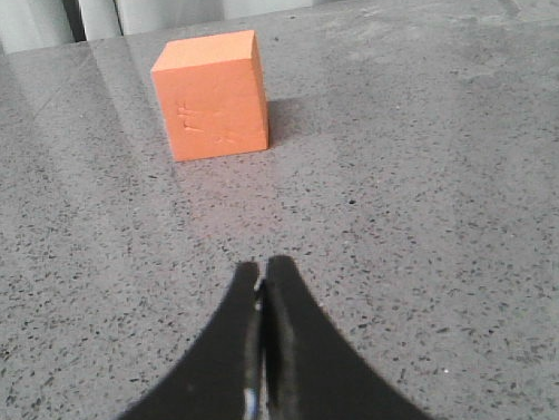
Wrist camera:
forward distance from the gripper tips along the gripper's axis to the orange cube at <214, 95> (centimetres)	22
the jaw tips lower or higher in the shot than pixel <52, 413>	higher
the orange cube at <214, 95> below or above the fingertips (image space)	above
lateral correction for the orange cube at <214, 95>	left
